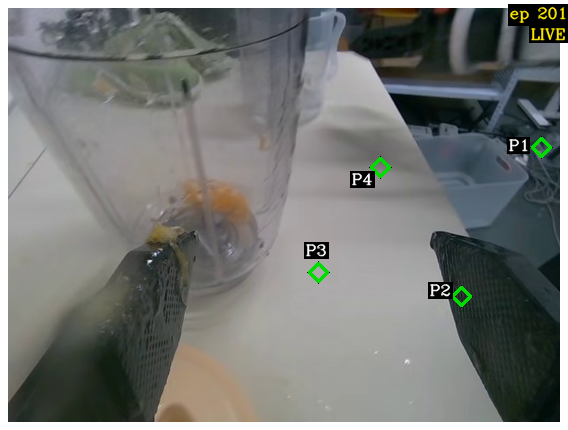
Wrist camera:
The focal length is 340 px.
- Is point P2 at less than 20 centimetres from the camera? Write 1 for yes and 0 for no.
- 1
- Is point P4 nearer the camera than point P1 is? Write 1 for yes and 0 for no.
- 1
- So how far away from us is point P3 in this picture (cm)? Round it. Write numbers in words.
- Twenty-four centimetres
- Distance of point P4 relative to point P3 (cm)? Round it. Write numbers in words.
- Fifteen centimetres
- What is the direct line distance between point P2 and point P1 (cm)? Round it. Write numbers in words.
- One hundred forty-five centimetres
